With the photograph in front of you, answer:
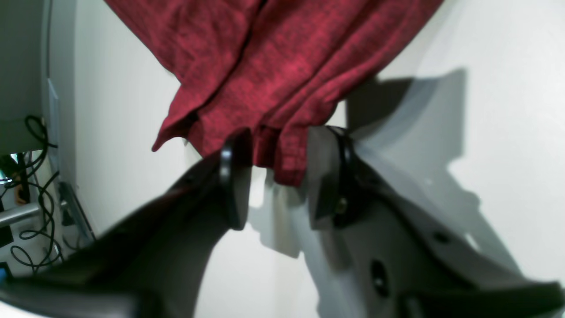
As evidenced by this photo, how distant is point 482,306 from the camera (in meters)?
0.04
